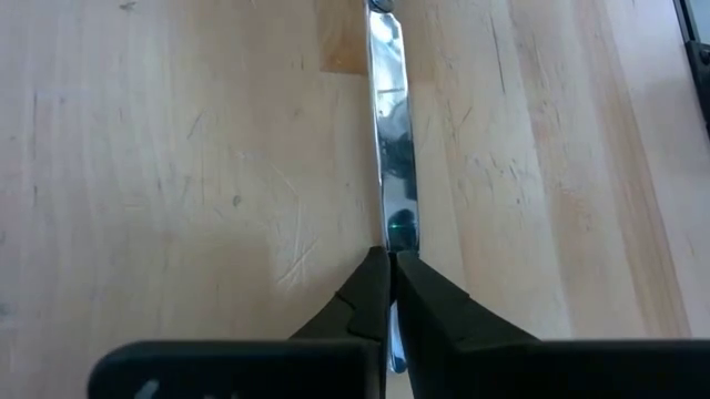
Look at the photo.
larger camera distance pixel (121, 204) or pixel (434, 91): pixel (434, 91)
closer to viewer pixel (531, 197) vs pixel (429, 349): pixel (429, 349)
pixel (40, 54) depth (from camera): 7 cm
